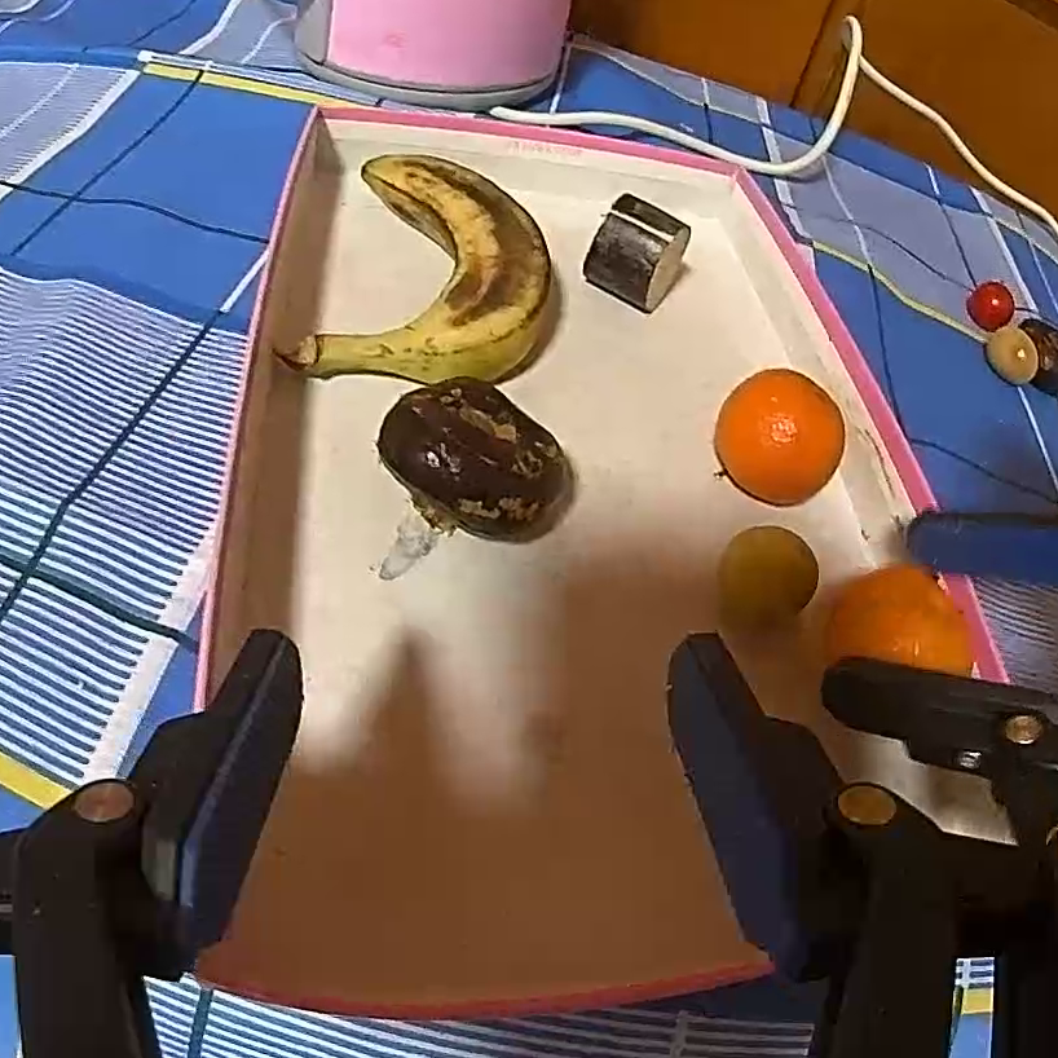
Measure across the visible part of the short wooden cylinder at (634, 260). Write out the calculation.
Physical size ~ 3.6 cm
Endpoints: (615, 297), (662, 208)
Apparent size = sqrt((662 - 615)**2 + (297 - 208)**2) = 101 px
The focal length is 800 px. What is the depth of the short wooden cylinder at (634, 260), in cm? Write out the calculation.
Distance = focal length * physical size / apparent size = 800 * 3.6 / 101 = 28.5 cm
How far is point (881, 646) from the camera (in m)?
0.160
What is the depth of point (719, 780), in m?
0.092
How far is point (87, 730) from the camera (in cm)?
15.0
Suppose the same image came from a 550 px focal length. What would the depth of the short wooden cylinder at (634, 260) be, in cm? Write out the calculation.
Distance = focal length * physical size / apparent size = 550 * 3.6 / 101 = 19.6 cm
